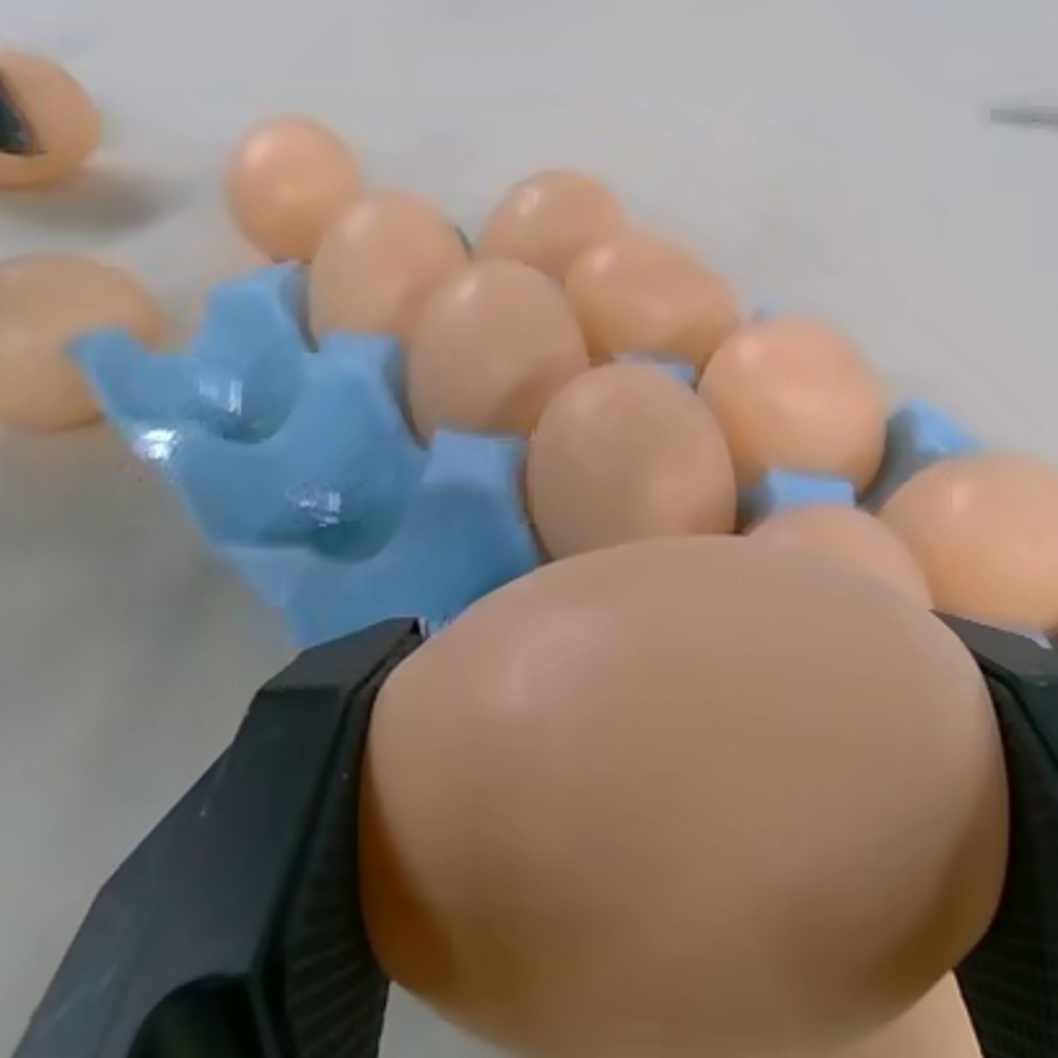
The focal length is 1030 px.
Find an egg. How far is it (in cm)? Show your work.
Position in the image: (683, 799)
Endpoints: (362, 874), (999, 743)
Size in the image = √((999 − 362)² + (874 − 743)²) = 650 px
True size ≈ 4.7 cm
Depth = focal length × true size / size in the image = 1030 × 4.7 / 650 = 7.4 cm
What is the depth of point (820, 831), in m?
0.068
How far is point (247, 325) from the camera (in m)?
0.257
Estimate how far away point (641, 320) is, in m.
0.249
